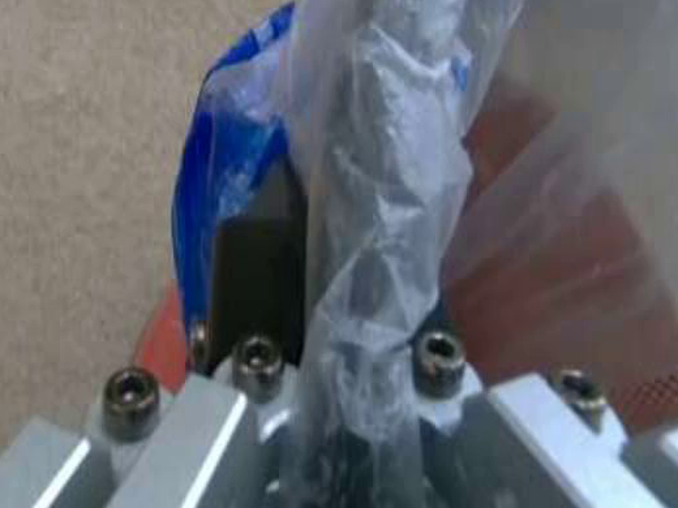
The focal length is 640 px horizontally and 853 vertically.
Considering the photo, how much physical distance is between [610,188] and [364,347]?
0.400ft

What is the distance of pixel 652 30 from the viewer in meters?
0.163

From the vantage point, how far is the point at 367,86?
97mm

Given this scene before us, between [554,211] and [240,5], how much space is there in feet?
1.118

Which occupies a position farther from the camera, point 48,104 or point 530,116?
point 48,104

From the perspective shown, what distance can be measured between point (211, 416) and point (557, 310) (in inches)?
5.88

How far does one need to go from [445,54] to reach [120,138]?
0.350m

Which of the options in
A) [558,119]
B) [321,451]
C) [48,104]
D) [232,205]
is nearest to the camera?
[321,451]

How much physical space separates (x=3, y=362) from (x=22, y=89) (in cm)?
13.6

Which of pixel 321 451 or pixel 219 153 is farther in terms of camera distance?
pixel 219 153

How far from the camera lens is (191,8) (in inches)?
18.08

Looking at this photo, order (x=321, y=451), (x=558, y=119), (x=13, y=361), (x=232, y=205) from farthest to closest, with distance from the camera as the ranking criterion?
(x=13, y=361)
(x=558, y=119)
(x=232, y=205)
(x=321, y=451)

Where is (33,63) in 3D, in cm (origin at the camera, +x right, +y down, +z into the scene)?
(-20.1, -9.4, 39.7)

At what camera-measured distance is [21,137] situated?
381mm

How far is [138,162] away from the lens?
1.348 feet

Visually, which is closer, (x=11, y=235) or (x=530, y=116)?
(x=530, y=116)

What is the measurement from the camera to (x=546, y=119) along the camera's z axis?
184 mm

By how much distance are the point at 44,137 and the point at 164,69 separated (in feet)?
0.301

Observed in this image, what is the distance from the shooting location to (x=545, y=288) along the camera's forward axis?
0.669 feet

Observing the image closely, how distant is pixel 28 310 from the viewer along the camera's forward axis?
35.7cm

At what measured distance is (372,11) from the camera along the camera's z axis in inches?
3.89

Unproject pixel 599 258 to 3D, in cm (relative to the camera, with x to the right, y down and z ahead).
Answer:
(7.5, 0.1, 19.8)

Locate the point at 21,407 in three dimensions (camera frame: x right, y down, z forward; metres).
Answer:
(-0.177, 0.065, 0.343)
